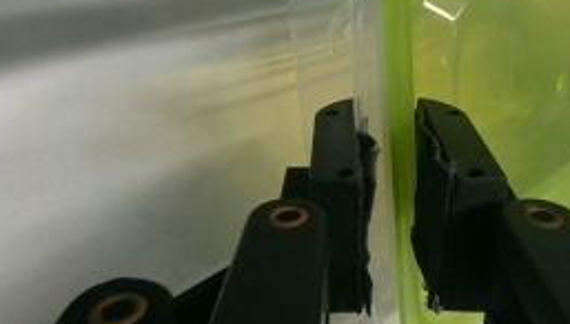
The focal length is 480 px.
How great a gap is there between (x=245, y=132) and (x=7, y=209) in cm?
6.5

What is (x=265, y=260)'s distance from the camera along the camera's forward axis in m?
0.063

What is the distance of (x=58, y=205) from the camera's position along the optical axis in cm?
12.7

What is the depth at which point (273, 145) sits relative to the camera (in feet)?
0.508

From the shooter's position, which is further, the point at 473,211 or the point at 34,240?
the point at 34,240

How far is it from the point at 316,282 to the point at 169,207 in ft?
0.277

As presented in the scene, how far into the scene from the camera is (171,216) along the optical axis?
5.31 inches

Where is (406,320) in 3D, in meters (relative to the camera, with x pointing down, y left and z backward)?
(0.035, -0.027, -0.107)

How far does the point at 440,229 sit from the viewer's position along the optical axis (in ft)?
0.260

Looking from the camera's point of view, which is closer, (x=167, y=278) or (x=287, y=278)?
(x=287, y=278)

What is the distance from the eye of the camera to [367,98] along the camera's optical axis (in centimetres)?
9.6

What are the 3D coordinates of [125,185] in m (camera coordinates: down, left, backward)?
(0.006, 0.042, -0.134)

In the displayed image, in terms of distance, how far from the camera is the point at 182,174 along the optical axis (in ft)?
0.462

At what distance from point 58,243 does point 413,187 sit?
0.085m

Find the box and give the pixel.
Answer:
[537,36]

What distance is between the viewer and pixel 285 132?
6.25 inches

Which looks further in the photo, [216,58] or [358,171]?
[216,58]

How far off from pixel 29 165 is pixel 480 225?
0.110 m
